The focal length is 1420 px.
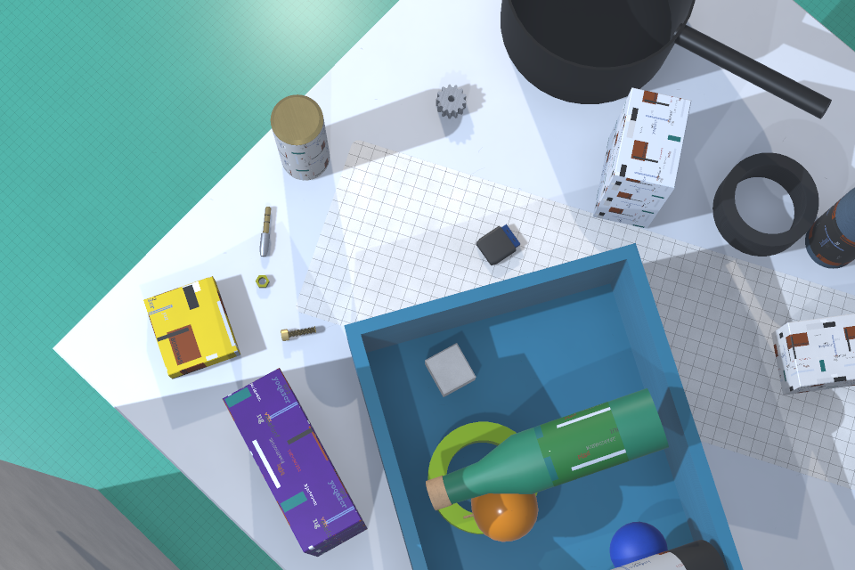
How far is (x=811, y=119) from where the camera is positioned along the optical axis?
1562mm

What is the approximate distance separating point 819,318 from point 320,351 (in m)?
0.519

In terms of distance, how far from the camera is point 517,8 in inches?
62.16

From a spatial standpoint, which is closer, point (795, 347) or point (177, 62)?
point (795, 347)

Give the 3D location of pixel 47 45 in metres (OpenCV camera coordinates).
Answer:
(-0.632, -0.398, 2.355)

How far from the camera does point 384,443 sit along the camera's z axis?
1.361m

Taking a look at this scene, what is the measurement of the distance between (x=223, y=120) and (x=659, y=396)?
113.4cm

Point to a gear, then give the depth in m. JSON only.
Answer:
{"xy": [451, 101], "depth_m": 1.538}

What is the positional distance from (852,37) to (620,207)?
1.091 m

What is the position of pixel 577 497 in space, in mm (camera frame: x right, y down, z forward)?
(156, 220, 1469)

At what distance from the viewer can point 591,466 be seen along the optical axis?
52.68 inches

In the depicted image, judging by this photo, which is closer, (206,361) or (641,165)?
(641,165)

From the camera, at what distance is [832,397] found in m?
1.498

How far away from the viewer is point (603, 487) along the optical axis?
1.472 m

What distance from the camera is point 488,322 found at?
1.506m

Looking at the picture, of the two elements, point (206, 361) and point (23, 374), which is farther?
point (23, 374)

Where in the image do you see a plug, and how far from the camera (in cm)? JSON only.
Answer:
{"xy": [498, 244], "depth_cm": 151.6}

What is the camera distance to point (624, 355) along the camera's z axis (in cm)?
150.1

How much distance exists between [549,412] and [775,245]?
29.4 cm
